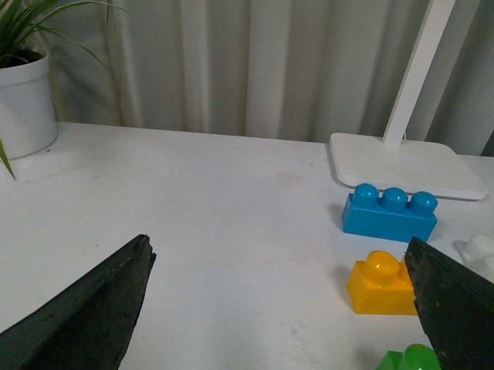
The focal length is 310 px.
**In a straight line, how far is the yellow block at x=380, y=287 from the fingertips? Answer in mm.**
203 mm, roughly.

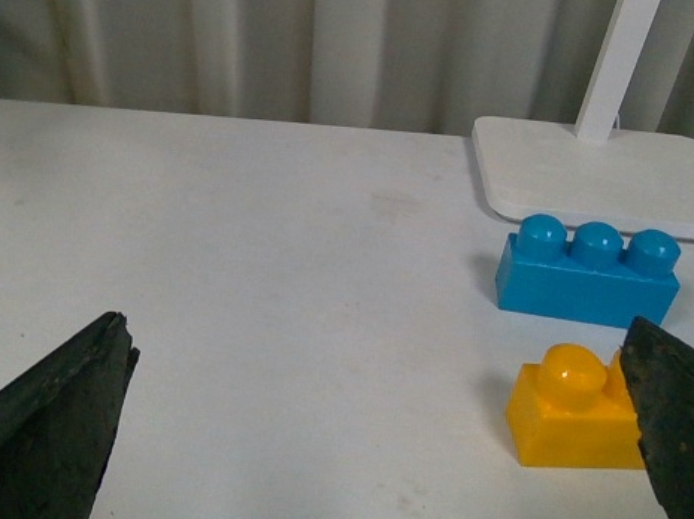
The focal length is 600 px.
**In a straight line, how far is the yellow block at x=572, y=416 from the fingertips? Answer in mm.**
203 mm, roughly.

